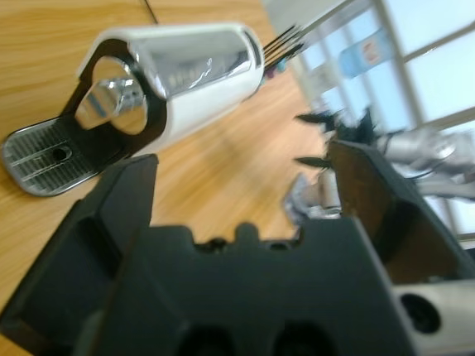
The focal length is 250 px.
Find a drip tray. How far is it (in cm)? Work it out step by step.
Location: (41, 156)
Opposite edges: (23, 128), (66, 189)
Size in the image = sqrt((66 - 23)**2 + (189 - 128)**2) = 75 px
Real size ~ 8.2 cm
Depth = focal length * real size / size in the image = 250 * 8.2 / 75 = 27.3 cm
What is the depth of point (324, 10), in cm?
213.9
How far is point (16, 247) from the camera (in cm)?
26.3
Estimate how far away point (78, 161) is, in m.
0.311
